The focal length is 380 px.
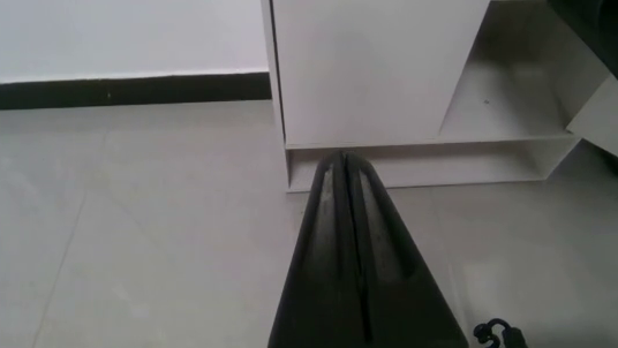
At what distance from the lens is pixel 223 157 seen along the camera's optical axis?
2.721 ft

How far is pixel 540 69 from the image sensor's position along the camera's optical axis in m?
0.76

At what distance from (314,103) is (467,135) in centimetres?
29.8

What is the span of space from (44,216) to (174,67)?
40.8 cm

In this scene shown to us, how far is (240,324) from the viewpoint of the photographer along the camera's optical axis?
2.082 feet

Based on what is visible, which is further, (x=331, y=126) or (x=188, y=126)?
(x=188, y=126)

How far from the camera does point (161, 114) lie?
0.90 m

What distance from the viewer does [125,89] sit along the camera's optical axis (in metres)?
0.87

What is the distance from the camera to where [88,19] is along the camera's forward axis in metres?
0.75

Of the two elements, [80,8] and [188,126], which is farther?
[188,126]

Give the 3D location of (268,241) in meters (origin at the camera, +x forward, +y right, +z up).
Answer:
(0.722, -0.080, -0.130)

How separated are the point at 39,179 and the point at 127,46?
1.111 feet

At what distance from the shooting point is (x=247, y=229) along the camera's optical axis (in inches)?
28.96

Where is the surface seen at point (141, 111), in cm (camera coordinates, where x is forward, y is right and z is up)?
(90.0, -40.2, 15.0)

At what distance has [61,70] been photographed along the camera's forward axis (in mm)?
833

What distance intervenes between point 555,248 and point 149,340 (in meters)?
0.77

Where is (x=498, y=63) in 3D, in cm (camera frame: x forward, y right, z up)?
(77.1, 39.1, 22.8)

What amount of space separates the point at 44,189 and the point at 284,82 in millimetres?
594

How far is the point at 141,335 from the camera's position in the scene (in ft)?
2.05

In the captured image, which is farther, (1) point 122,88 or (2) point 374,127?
(1) point 122,88

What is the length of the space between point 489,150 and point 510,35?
0.25 m
